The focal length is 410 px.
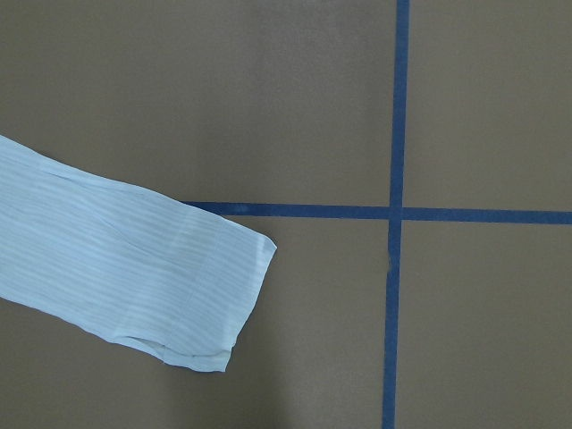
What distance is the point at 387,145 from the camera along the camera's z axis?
32.2cm

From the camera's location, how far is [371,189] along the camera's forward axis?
1.060ft

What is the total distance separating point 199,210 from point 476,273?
22.2 cm

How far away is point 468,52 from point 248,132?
7.16 inches

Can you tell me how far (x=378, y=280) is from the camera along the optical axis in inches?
12.76

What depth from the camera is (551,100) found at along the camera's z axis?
12.50 inches

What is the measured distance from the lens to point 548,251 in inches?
12.59

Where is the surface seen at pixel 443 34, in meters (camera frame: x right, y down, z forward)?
(0.121, -0.139, 0.320)

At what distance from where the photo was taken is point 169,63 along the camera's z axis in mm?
327

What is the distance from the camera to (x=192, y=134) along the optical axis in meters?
0.33

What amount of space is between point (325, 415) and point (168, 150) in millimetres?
244

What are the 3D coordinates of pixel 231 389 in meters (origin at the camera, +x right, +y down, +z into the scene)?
(-0.044, 0.140, 0.330)

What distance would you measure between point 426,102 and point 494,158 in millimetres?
68

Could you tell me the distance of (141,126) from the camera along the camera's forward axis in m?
0.33

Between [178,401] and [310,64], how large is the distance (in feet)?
0.94

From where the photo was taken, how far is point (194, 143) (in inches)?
12.89

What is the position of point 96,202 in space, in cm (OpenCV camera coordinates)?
(-15.2, -0.9, 32.9)

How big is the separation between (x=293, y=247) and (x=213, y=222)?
6.6 cm
